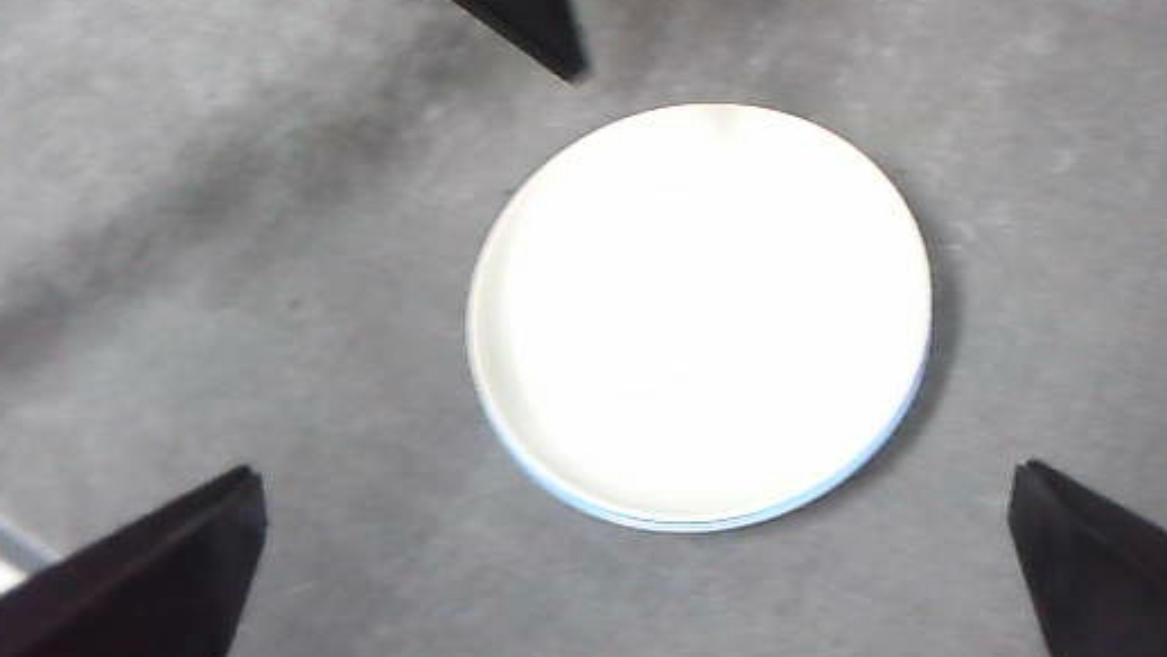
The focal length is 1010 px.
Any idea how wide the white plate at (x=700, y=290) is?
About 205 mm.
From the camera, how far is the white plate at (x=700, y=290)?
About 477 mm.
